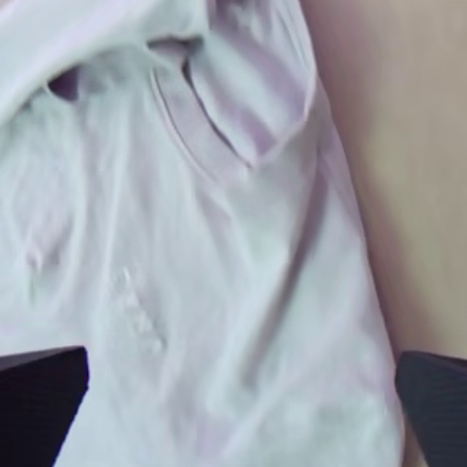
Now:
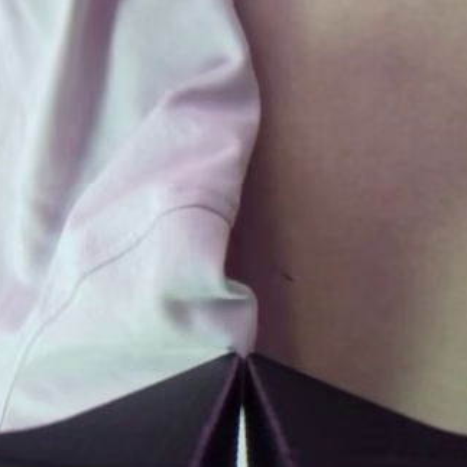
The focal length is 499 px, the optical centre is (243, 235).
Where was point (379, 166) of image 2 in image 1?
[442, 342]
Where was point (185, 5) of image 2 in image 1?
[346, 264]
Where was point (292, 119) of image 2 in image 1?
[397, 319]
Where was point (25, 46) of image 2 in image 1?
[228, 265]
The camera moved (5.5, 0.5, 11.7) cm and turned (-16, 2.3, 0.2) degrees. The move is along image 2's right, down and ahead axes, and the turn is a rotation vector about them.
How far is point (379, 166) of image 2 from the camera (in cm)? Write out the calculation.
In image 1: (442, 342)
Lens distortion: too large to triangulate
Estimated depth ≈ 12.7 cm
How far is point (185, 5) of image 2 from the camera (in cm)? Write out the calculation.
In image 1: (346, 264)
Lens distortion: too large to triangulate
Estimated depth ≈ 12.6 cm
